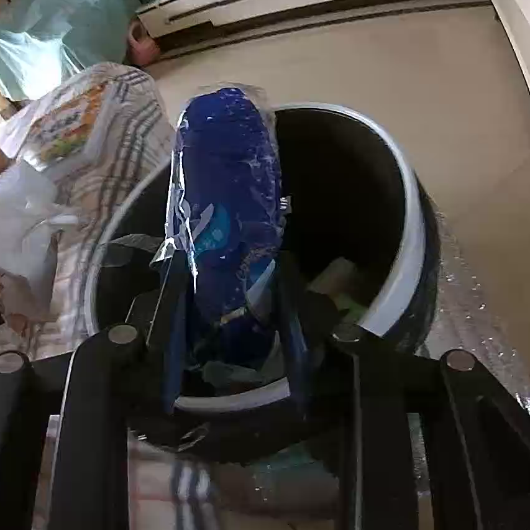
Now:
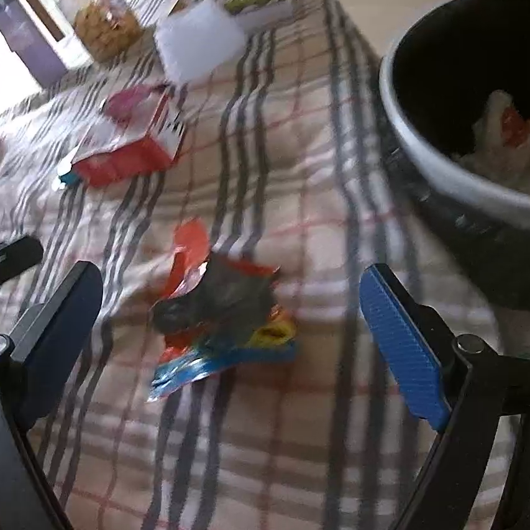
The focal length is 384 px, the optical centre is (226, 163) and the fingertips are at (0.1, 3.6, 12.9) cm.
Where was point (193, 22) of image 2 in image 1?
[5, 190]
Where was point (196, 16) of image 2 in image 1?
[8, 180]
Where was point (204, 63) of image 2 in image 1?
[10, 228]
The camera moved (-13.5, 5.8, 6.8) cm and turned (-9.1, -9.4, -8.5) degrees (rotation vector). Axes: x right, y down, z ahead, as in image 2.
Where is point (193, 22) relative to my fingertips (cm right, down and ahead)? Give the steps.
Same point in image 1: (5, 190)
Lens distortion: too large to triangulate
Estimated depth ~ 30.3 cm
Right of the camera ~ -2.8 cm
Down from the camera ~ -11.6 cm
From the fingertips = (right, down, depth) - fingertips = (-2.8, -11.6, 30.3) - (0.1, 3.6, 12.9) = (-2.9, -15.2, 17.4) cm
If I closed now, would that point be between the fingertips? no
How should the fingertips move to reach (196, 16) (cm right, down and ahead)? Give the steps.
Same point in image 1: (8, 180)
Lens distortion: too large to triangulate
Estimated depth ~ 30.5 cm
Right of the camera ~ -2.5 cm
Down from the camera ~ -12.3 cm
From the fingertips = (right, down, depth) - fingertips = (-2.5, -12.3, 30.5) - (0.1, 3.6, 12.9) = (-2.6, -15.9, 17.6) cm
If I closed now, would that point be between the fingertips? no
